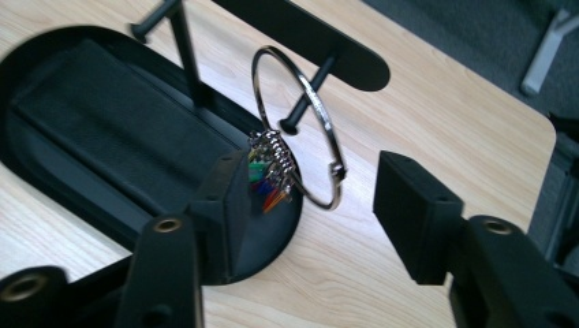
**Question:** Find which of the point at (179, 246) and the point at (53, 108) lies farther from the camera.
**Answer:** point at (53, 108)

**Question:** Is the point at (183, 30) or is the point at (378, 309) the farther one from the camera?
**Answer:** point at (378, 309)

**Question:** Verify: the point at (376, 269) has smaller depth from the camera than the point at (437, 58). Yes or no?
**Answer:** Yes.

